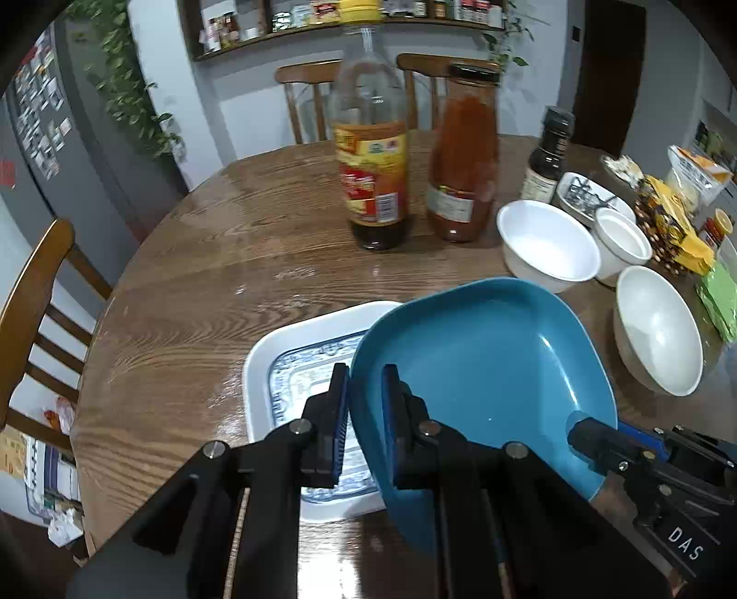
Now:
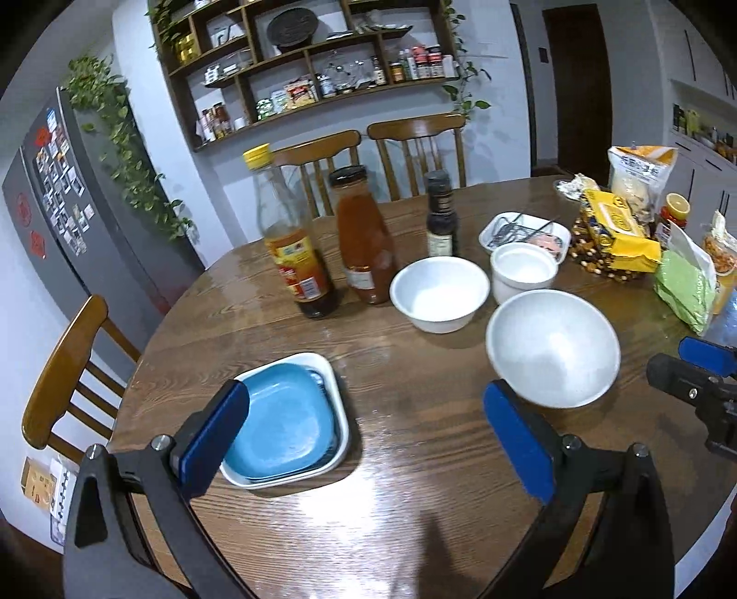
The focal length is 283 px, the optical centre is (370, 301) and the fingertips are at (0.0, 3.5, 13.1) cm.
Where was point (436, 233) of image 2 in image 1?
[542, 175]
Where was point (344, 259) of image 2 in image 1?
[438, 177]
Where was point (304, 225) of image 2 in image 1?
[401, 119]
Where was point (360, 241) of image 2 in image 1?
[469, 159]
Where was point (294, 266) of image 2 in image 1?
[376, 171]
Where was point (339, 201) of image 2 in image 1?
[458, 102]
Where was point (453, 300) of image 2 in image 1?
[562, 256]
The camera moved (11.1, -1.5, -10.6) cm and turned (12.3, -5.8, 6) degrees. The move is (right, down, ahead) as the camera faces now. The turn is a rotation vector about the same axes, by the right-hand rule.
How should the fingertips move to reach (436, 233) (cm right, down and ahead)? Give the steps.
Same point in image 1: (542, 175)
Lens distortion: too large to triangulate
Estimated depth ≈ 35.4 cm
Right of the camera ≈ 8.7 cm
Down from the camera ≈ -8.8 cm
From the fingertips = (right, down, depth) − fingertips = (8.7, -8.8, 35.4) − (0.0, 3.5, 13.1) = (8.7, -12.3, 22.3) cm
Between the fingers? no
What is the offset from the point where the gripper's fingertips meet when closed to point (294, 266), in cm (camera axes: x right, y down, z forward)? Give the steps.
Same point in image 1: (376, 171)
Lens distortion: small
With the camera's turn undone = (376, 171) rotated by (-12.3, 5.8, -6) degrees = (394, 237)
Disparity in x = 394 − 294 = 100 px
Pixels from centre = 394 − 370 = 24 px
Depth = (focal length × move right − pixels from centre × move ahead) ÷ disparity = (283 × 11.1 − 24 × (-10.6)) ÷ 100 = (3141.3 − (-254.4)) ÷ 100 = 3395.7 ÷ 100 = 34.0 cm
Right of the camera ≈ -9.4 cm
Down from the camera ≈ -4.4 cm
From the fingertips = (right, down, depth) − fingertips = (-9.4, -4.4, 34.0) − (0.0, 3.5, 13.1) = (-9.4, -7.9, 20.9) cm
Between the fingers? no
